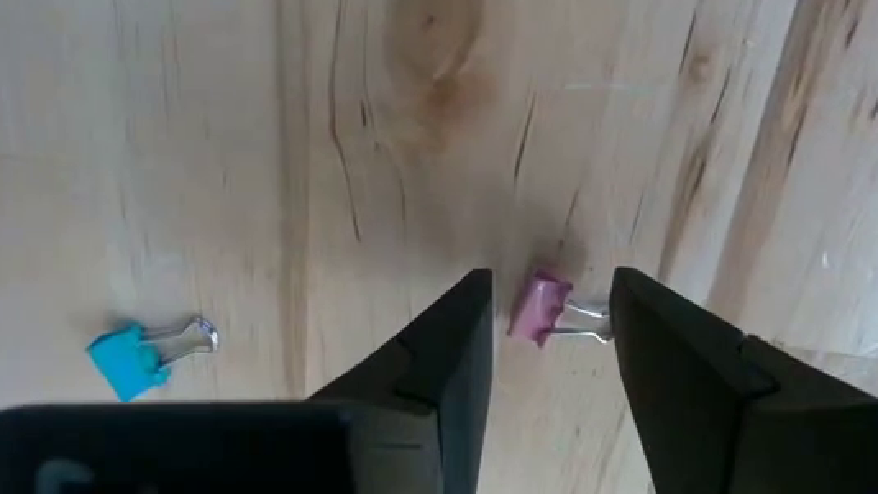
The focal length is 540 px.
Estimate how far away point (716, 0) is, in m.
0.097
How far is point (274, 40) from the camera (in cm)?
10.0
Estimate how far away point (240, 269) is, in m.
0.117
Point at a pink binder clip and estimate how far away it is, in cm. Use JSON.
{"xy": [544, 297], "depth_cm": 11.5}
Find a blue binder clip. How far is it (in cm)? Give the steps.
Position in the image: (132, 353)
Opposite edges: (103, 374), (210, 323)
Apparent size = sqrt((210 - 103)^2 + (374 - 323)^2) = 119 px
True size: about 2.7 cm
Depth = focal length * true size / apparent size = 540 * 2.7 / 119 = 12.3 cm
